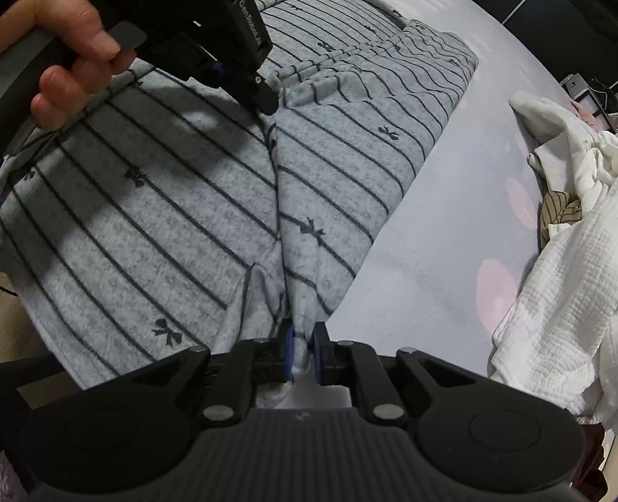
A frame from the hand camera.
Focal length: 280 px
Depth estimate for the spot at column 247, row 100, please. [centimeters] 17.3 cm
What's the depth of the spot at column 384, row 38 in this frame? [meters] 0.296 m
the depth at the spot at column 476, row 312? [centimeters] 20.6 cm
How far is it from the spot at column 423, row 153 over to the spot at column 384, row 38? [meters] 0.225 m
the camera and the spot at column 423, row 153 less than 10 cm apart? no
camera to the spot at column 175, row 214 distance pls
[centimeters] 16.6 cm
